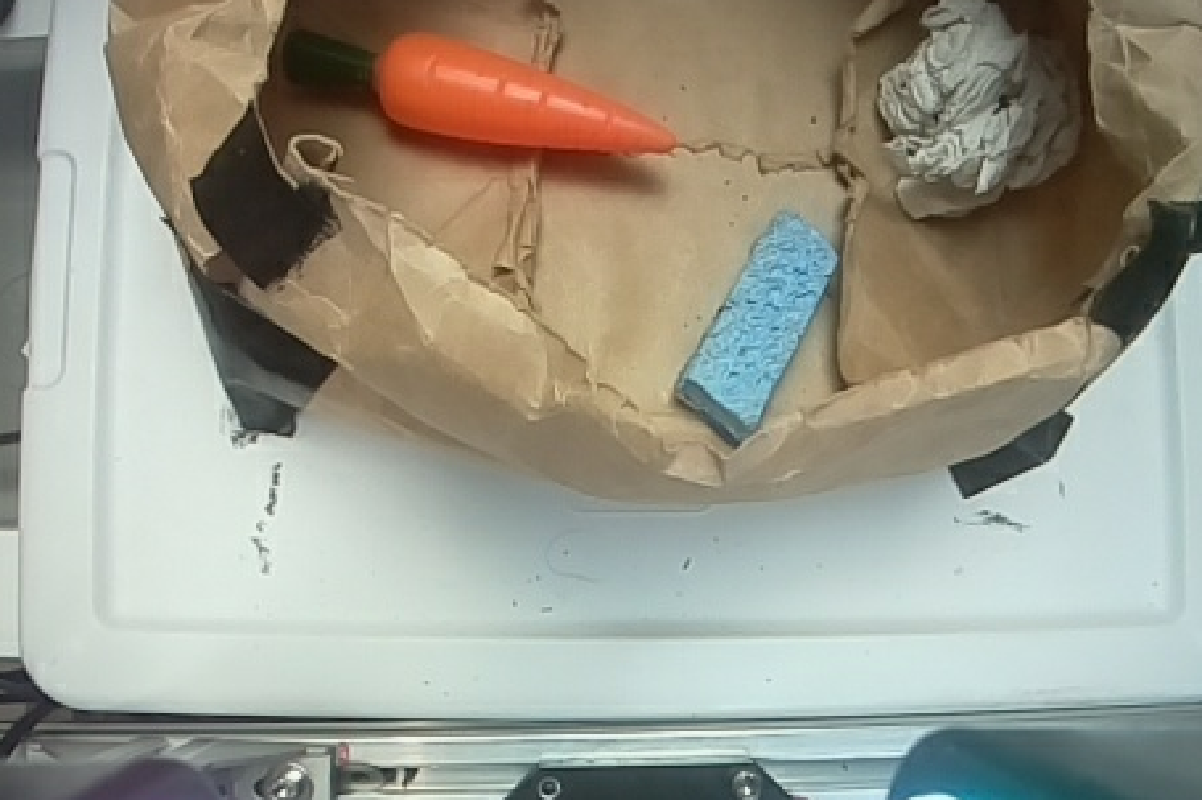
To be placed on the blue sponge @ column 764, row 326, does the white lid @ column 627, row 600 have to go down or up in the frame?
up
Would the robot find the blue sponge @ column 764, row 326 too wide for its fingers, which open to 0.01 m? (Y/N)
Y.
